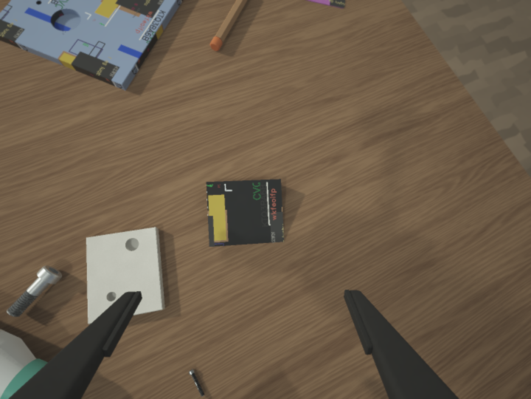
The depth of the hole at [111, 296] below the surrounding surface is 0.5 cm.
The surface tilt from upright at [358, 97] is 90 deg.
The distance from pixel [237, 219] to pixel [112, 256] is 10.7 cm.
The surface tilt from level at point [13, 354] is 68 deg.
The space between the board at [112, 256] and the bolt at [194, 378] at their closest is 5.1 cm.
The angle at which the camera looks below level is 74 deg.
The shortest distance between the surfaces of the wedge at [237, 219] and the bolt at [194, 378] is 9.5 cm.
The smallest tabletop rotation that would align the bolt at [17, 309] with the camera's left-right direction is 54 deg.
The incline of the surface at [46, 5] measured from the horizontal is 1 deg.
